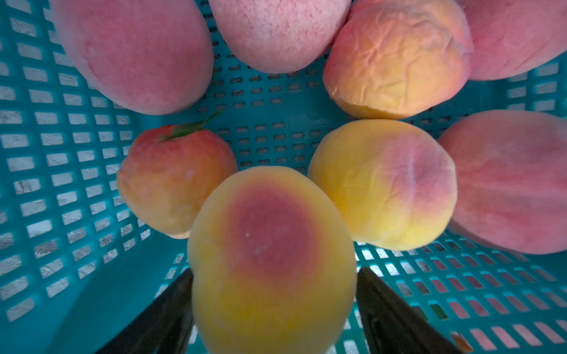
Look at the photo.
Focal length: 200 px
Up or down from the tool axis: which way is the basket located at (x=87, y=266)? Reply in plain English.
For pointing at the basket located at (x=87, y=266), the required vertical shift in the tool frame is down.
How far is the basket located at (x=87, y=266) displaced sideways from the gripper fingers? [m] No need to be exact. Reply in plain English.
Centering the tool tip on the basket calls for a sideways translation of 0.12 m left.
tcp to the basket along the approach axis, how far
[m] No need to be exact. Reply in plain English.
Counting only the direction the gripper points, the basket is ahead of the jaw tips by 0.02 m.
